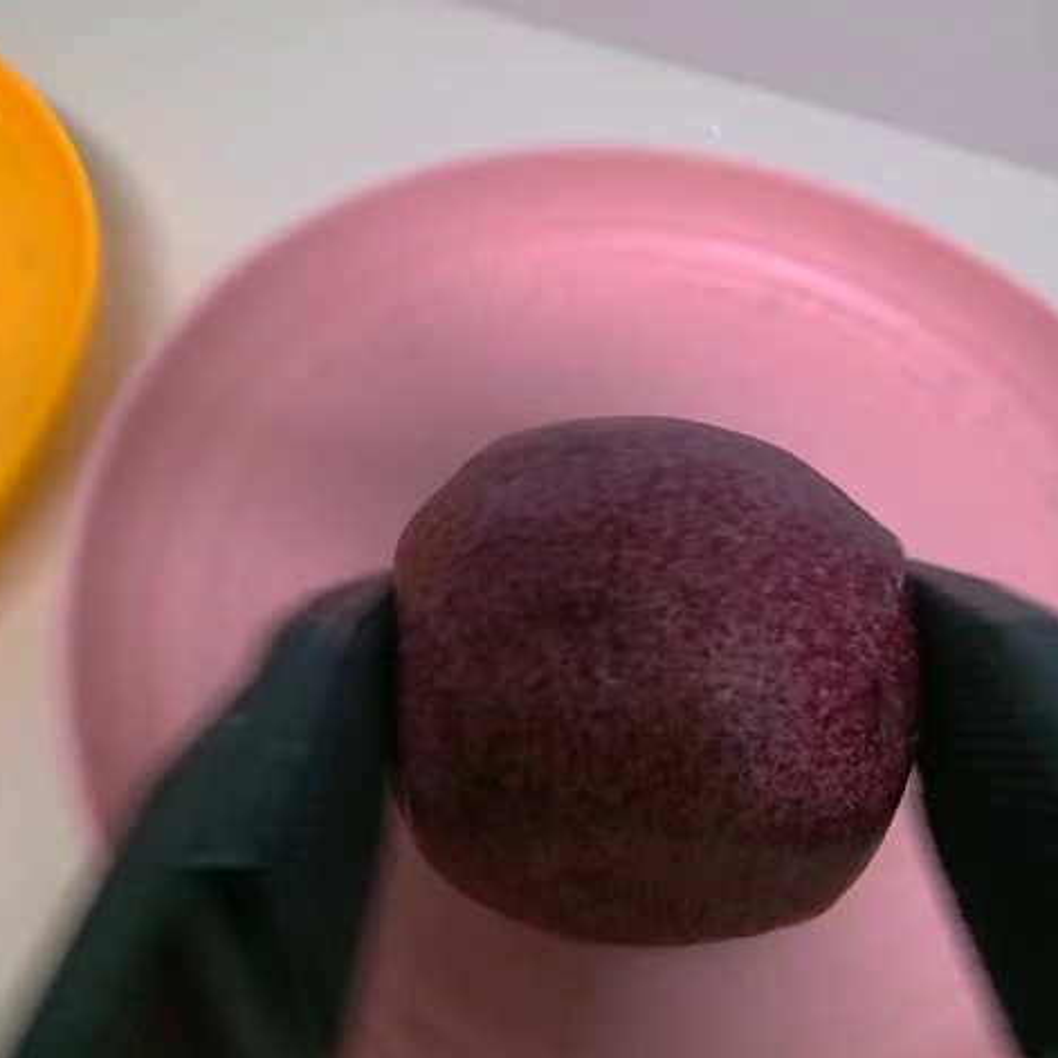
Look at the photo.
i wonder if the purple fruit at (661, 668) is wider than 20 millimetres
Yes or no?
Yes.

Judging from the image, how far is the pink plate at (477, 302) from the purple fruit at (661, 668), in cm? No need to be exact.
13 centimetres.

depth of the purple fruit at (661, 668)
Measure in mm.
77 millimetres.

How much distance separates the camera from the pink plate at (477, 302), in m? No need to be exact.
0.19 metres.

